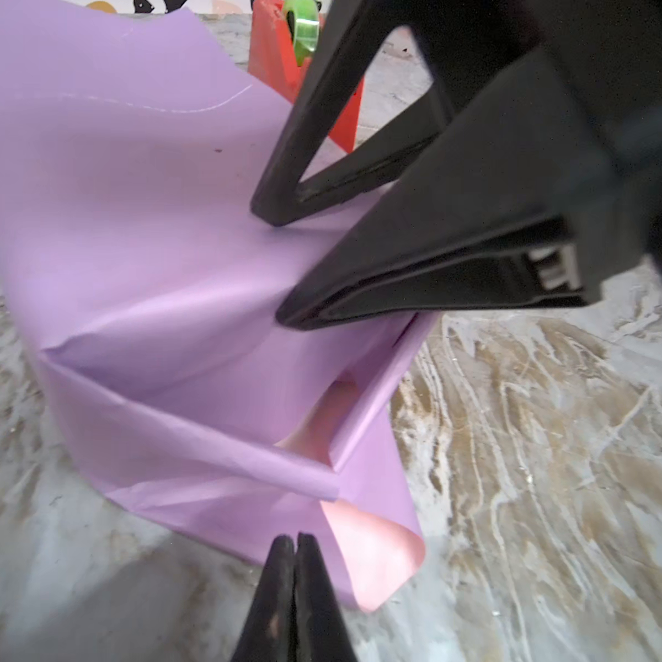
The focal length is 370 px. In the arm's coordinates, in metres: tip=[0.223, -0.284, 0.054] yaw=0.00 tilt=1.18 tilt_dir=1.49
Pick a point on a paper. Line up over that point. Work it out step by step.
Paper: pixel (147, 229)
Where the gripper would land: (269, 598)
Gap right in the picture ≈ -0.048 m
Gap up in the picture ≈ 0.066 m
Picture right, in the arm's axes = (cos(yaw), sin(yaw)) = (cos(0.00), sin(0.00)) = (1.000, 0.000)
Picture up, in the arm's axes = (-sin(yaw), cos(yaw)) = (0.000, 1.000)
Move = gap right × picture right + gap up × picture up = -0.048 × (1.000, 0.000) + 0.066 × (0.000, 1.000) = (-0.048, 0.066) m
Target = tip + move = (0.223, -0.284) + (-0.048, 0.066) = (0.175, -0.218) m
Distance to move = √((-0.048)² + 0.066²) = 0.082 m
Lined up already (within 0.02 m)? 0.082 ≥ 0.02, so no
